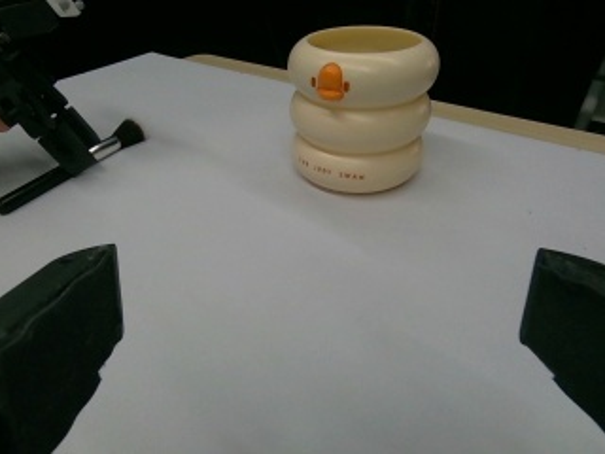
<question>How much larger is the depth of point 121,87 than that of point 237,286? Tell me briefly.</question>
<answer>About 28.4 cm further away.</answer>
